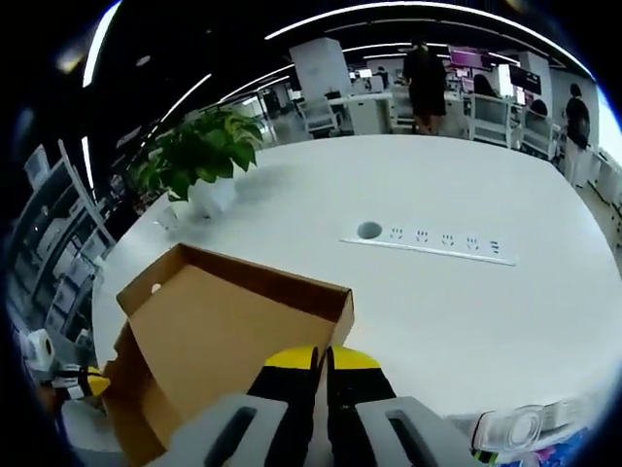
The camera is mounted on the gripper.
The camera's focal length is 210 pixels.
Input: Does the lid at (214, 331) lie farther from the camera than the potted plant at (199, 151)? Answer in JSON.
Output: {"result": false}
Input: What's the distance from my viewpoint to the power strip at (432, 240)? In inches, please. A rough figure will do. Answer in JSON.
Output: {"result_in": 11}
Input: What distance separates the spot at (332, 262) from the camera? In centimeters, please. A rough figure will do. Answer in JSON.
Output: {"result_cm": 31}
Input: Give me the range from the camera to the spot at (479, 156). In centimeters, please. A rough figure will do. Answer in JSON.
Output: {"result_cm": 45}
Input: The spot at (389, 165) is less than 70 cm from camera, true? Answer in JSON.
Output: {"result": true}
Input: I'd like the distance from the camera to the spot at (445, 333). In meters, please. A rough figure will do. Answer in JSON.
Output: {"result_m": 0.19}
